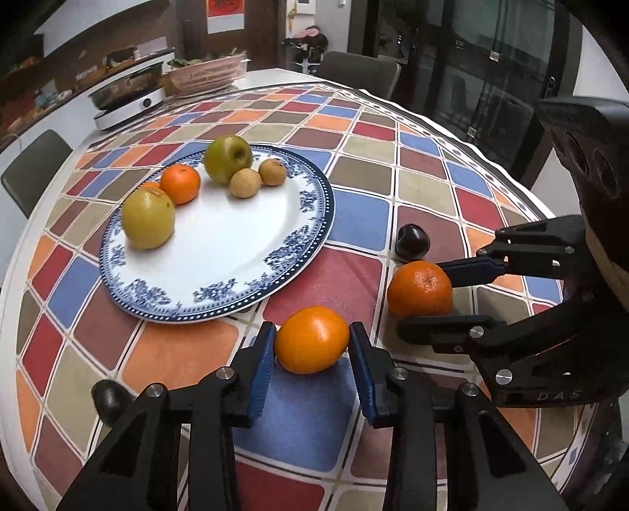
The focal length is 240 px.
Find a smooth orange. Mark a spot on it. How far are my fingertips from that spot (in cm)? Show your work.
Where the fingertips would meet: at (311, 330), depth ≈ 13.1 cm
Smooth orange: at (313, 340), depth ≈ 10.4 cm
Forward = object depth - fingertip depth = 10.4 - 13.1 = -2.7 cm
Right of the fingertips ≈ 0.1 cm
Down from the fingertips ≈ -0.3 cm
Total distance = √(forward² + right² + down²) = √((-2.7)² + 0.1² + (-0.3)²) = 2.7 cm
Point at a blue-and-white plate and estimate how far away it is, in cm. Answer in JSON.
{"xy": [177, 306], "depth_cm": 13.3}
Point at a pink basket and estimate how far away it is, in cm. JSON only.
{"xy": [208, 74], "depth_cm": 46.0}
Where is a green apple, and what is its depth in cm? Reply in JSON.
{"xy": [228, 158], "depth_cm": 19.5}
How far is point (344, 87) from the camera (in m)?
0.564
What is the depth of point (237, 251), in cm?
17.1
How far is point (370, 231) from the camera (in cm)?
19.3
